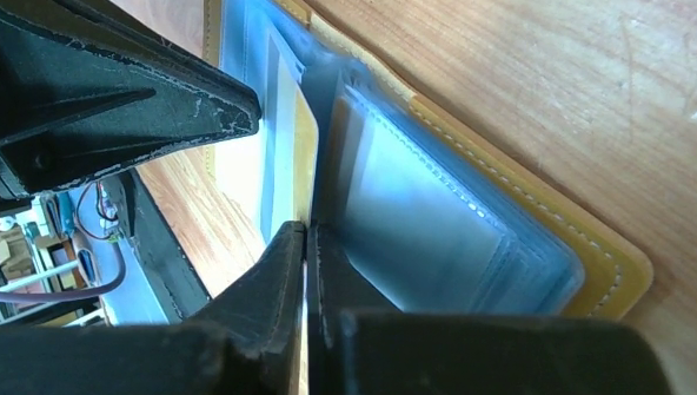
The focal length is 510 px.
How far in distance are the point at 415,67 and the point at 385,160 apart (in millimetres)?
24

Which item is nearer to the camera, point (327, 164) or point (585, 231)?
point (585, 231)

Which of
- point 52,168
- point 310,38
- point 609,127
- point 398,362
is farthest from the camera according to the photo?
point 52,168

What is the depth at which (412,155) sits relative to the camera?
119 mm

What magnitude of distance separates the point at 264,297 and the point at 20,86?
4.48 inches

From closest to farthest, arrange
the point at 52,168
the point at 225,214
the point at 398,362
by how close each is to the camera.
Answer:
1. the point at 398,362
2. the point at 52,168
3. the point at 225,214

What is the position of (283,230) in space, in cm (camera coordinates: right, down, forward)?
(-1.7, 0.8, 13.0)

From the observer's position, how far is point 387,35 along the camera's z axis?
0.122 meters

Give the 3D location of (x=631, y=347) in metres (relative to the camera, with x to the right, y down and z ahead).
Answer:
(0.018, 0.010, 0.035)

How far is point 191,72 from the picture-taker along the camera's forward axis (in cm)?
15.3

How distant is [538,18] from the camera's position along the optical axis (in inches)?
3.59

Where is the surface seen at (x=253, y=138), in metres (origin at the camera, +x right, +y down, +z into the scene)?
(-0.036, -0.022, 0.186)

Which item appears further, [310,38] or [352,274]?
[310,38]

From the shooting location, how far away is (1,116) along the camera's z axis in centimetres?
14.2

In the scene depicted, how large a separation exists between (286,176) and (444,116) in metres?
0.067

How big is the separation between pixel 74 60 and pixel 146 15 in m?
0.133

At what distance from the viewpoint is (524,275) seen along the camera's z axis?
10.6 centimetres

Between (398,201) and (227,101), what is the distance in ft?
0.223

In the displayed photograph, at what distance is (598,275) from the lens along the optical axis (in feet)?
0.318

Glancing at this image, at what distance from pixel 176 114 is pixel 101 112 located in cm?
2.3

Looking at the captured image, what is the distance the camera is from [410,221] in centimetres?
12.6

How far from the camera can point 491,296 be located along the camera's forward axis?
0.114m

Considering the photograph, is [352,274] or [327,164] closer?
[352,274]
